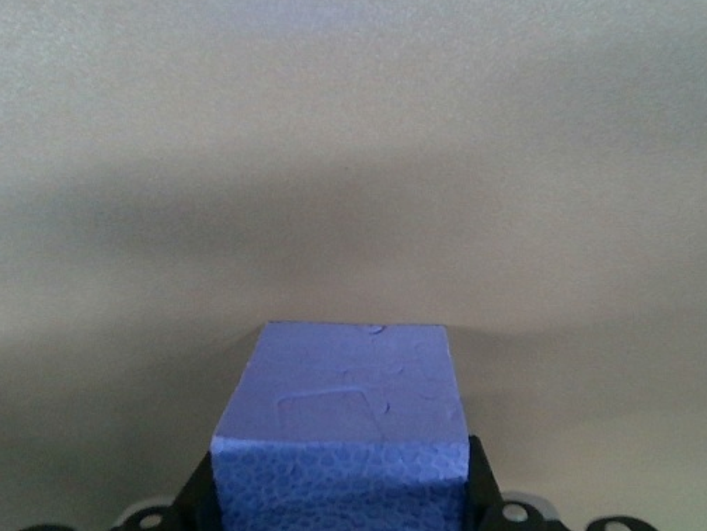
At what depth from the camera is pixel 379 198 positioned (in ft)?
0.521

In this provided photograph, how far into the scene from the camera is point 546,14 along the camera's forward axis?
139mm

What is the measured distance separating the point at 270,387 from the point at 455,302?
0.209 feet

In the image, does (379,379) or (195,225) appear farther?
(195,225)

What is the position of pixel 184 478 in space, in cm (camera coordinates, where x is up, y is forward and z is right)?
(-7.7, 19.9, -6.1)

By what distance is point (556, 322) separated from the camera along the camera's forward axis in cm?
17.1

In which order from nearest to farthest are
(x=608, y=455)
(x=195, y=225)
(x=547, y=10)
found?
(x=547, y=10)
(x=195, y=225)
(x=608, y=455)

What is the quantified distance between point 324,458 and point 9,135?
0.126 metres

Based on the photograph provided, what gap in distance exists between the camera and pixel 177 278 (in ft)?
0.562

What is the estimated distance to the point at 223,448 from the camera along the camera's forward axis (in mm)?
124

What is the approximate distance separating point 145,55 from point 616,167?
13.5 centimetres

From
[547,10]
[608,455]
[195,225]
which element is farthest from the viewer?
[608,455]

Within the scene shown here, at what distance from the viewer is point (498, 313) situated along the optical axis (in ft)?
0.559

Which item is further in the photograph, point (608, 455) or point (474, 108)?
point (608, 455)

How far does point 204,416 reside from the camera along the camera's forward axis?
0.620 feet

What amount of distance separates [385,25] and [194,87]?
0.055m

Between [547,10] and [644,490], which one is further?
[644,490]

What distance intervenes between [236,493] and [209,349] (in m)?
0.062

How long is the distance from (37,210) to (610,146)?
0.554ft

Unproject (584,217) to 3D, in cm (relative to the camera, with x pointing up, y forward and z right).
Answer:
(1.4, 15.8, 6.9)

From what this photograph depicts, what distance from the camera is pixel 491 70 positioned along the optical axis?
0.475 ft

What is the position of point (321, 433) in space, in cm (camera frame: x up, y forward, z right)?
(-3.8, 12.5, -0.7)

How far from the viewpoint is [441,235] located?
0.531 feet
